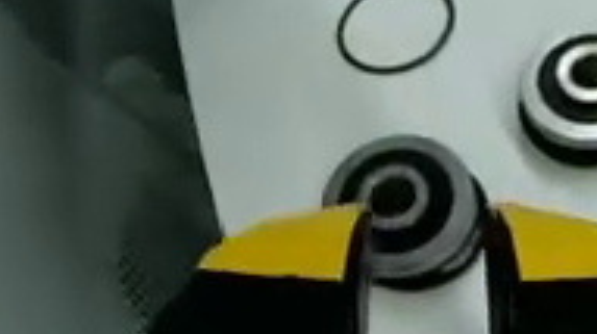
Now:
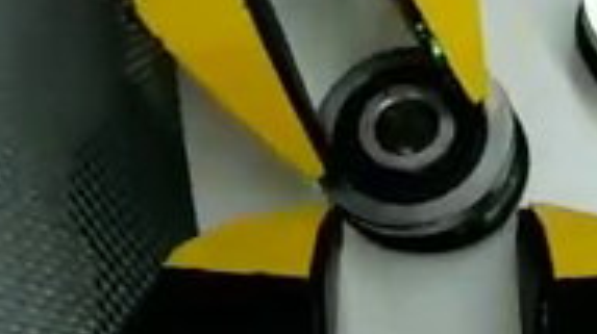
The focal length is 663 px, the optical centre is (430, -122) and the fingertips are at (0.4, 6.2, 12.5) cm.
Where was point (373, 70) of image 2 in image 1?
[366, 155]
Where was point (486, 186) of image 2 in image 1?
[456, 237]
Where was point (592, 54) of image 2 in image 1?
[531, 128]
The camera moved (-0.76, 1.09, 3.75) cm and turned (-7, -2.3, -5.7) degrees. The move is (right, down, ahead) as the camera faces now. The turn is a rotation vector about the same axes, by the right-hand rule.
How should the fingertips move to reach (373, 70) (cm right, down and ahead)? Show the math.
Same point in image 1: (366, 155)
Lens distortion: too large to triangulate
Depth by eye ≈ 13.7 cm
Right of the camera = (x - centre x) × depth / focal length = (373 - 430) × 13.7 / 663 = -1.2 cm
Down from the camera = (y - centre y) × depth / focal length = (70 - (-122)) × 13.7 / 663 = 4.0 cm
From the fingertips = (right, down, depth) - fingertips = (-1.2, 4.0, 13.7) - (0.4, 6.2, 12.5) = (-1.6, -2.2, 1.2) cm
Would closing now pinch that exact spot? no
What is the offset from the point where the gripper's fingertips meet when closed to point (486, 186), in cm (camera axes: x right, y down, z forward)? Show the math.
Same point in image 1: (456, 237)
Lens distortion: too large to triangulate
Depth by eye ≈ 11.8 cm
Right of the camera ≈ 1.1 cm
Down from the camera ≈ 5.9 cm
From the fingertips = (right, down, depth) - fingertips = (1.1, 5.9, 11.8) - (0.4, 6.2, 12.5) = (0.7, -0.3, -0.7) cm
Would closing now pinch that exact spot? yes
